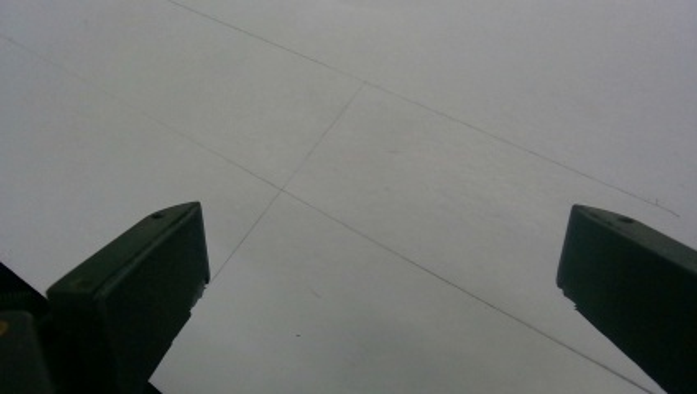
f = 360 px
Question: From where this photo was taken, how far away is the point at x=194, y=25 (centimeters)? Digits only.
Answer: 26.6

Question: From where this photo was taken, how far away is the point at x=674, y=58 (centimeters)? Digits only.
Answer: 23.7

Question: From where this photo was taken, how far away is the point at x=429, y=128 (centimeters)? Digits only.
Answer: 21.8

